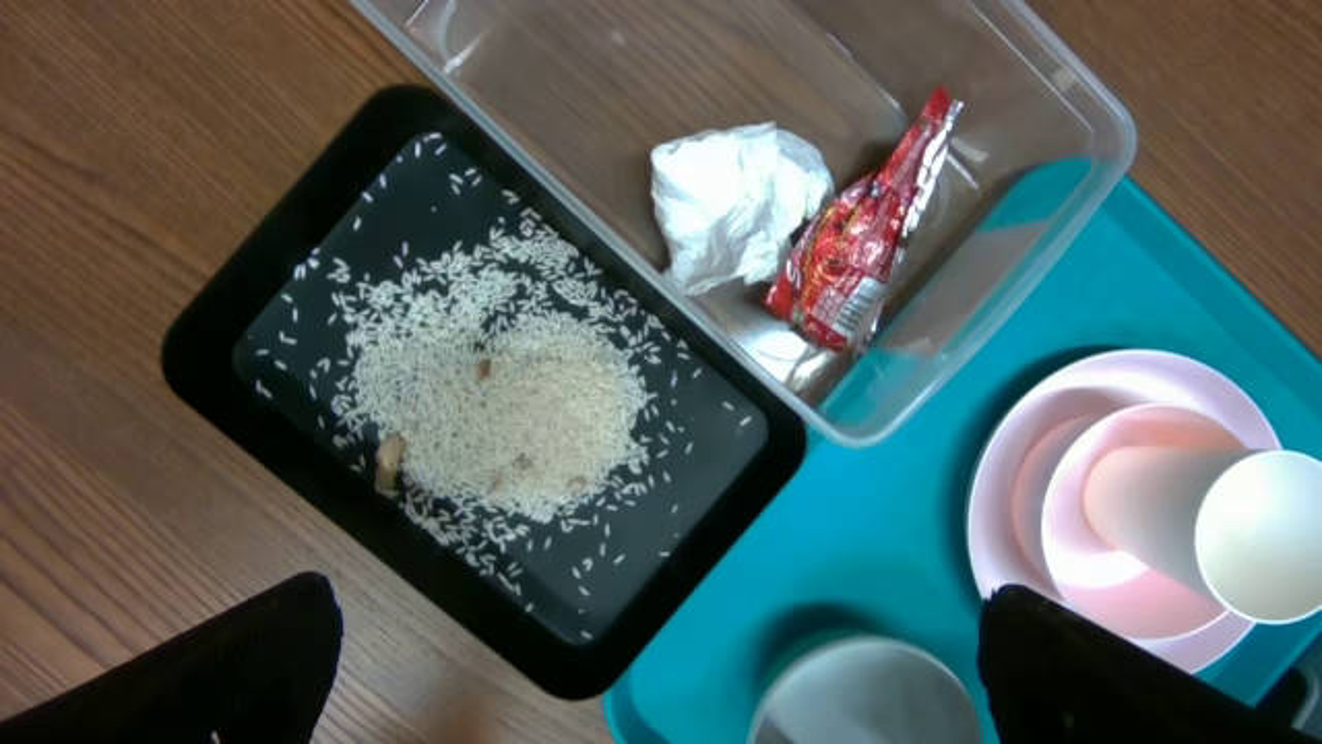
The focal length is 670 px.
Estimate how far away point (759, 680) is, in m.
0.373
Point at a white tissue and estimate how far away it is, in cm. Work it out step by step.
Pixel: (740, 178)
Edge pixels: (656, 221), (831, 186)
Apparent size = √((831 - 656)² + (221 - 186)²) = 178 px
Real size ≈ 8.6 cm
Distance = focal length × real size / apparent size = 670 × 8.6 / 178 = 32.4 cm
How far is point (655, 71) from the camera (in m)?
0.356
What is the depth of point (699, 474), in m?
0.366
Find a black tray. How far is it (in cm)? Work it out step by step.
Pixel: (571, 660)
Edge pixels: (272, 213), (697, 580)
Apparent size = √((697 - 272)² + (580 - 213)²) = 562 px
Real size ≈ 27.8 cm
Distance = focal length × real size / apparent size = 670 × 27.8 / 562 = 33.1 cm
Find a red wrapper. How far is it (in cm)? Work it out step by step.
Pixel: (829, 290)
Edge pixels: (806, 337), (945, 92)
Apparent size = √((945 - 806)² + (337 - 92)²) = 282 px
Real size ≈ 13.3 cm
Distance = focal length × real size / apparent size = 670 × 13.3 / 282 = 31.6 cm
